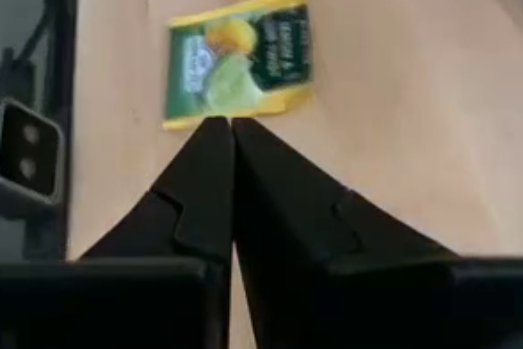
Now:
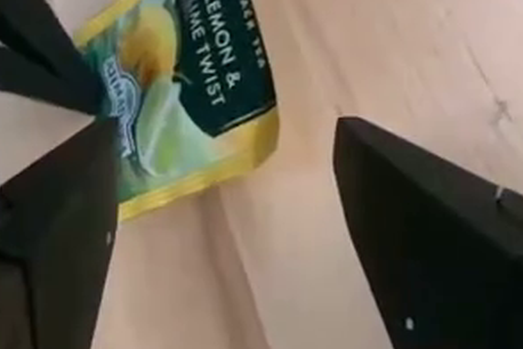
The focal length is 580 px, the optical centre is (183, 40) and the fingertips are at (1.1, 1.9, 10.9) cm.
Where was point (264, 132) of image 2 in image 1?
[297, 96]
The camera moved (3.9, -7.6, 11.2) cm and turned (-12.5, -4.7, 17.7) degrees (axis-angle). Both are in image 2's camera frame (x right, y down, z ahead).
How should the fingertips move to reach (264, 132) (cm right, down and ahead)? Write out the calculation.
Same point in image 1: (297, 96)
Lens distortion: small
With the camera's turn undone = (297, 96) rotated by (12.5, 4.7, -17.7) degrees = (340, -75)
Parallax in y = -75 - 132 = -207 px
Pixels from centre = -75 - 40 = -115 px
Depth = (focal length * move down - pixels from centre * move ahead) / parallax = (580 * (-7.6) - (-115) * 11.2) / (-207) = (-4408 - (-1288)) / (-207) = -3120 / (-207) = 15.1 cm
Right of the camera = (x - centre x) * depth / focal length = (264 - 183) * 15.1 / 580 = 2.1 cm
Down from the camera = (y - centre y) * depth / focal length = (132 - 40) * 15.1 / 580 = 2.4 cm
From the fingertips = (right, down, depth) - fingertips = (2.1, 2.4, 15.1) - (1.1, 1.9, 10.9) = (1.0, 0.5, 4.2) cm
Is that point where the fingertips would close? no
